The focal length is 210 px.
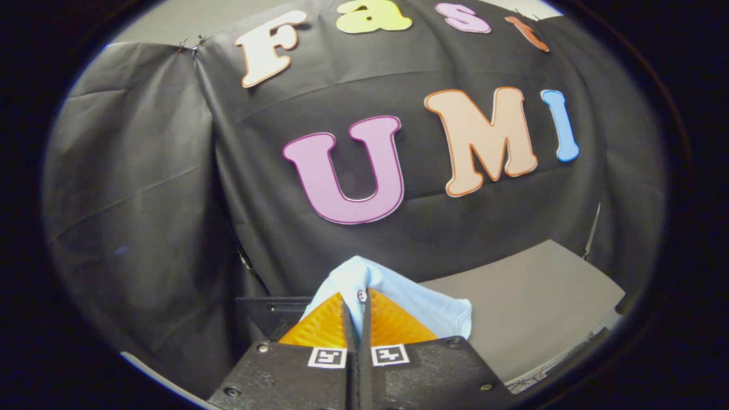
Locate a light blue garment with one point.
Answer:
[393,293]

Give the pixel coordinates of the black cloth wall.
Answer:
[146,189]

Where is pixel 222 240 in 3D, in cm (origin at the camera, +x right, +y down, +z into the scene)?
(-41.6, 12.1, 51.9)

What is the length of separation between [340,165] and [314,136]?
4.38 inches

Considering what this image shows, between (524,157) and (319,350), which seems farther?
(524,157)

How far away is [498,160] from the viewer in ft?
1.601

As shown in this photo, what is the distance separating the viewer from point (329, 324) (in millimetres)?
91

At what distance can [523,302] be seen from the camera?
417 millimetres

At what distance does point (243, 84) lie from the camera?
46.4 cm

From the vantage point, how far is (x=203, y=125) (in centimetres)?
46.2

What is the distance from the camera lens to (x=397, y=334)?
8.2cm

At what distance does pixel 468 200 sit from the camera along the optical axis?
1.760 feet

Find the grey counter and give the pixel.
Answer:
(536,299)

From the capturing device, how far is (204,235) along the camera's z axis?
0.454 meters

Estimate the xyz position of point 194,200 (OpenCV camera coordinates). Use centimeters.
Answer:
(-45.6, -1.2, 43.9)

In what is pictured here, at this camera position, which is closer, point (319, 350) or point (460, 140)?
point (319, 350)

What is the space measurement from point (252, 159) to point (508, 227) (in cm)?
81.3

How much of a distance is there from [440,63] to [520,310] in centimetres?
80.8

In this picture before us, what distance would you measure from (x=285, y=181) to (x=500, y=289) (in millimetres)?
738

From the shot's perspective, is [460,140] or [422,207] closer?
[460,140]
